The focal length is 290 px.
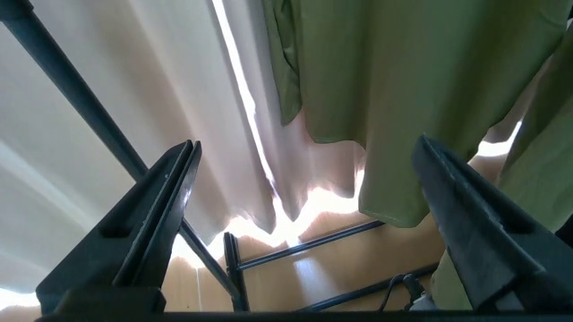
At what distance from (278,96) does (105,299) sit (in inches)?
19.32

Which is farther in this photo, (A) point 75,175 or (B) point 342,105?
(A) point 75,175

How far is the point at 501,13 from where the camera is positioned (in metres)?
0.194

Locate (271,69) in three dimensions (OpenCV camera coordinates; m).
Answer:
(-0.016, -0.158, 0.487)

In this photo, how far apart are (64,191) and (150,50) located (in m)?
0.340

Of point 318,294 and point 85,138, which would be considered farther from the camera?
point 318,294

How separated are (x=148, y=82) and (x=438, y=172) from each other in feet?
1.608

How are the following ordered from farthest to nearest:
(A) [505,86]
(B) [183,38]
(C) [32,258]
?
(C) [32,258] > (B) [183,38] > (A) [505,86]

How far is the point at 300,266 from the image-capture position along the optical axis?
79.6 cm

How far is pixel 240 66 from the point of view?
466 millimetres

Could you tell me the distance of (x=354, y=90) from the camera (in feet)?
1.379

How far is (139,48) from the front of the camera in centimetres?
45.5

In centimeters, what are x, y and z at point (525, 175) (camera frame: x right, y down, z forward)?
(18.1, 0.9, 21.3)

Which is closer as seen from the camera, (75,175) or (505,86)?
(505,86)

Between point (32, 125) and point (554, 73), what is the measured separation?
0.644 m

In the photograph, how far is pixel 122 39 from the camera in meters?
0.432

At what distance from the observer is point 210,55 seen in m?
0.446

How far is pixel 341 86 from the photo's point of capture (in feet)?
1.378

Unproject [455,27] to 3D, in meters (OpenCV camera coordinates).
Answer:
(0.135, -0.106, 0.222)

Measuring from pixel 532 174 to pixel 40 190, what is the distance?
77.2cm

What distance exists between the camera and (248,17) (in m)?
0.407

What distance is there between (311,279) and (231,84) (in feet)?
1.803

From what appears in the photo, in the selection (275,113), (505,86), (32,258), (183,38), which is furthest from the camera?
(32,258)
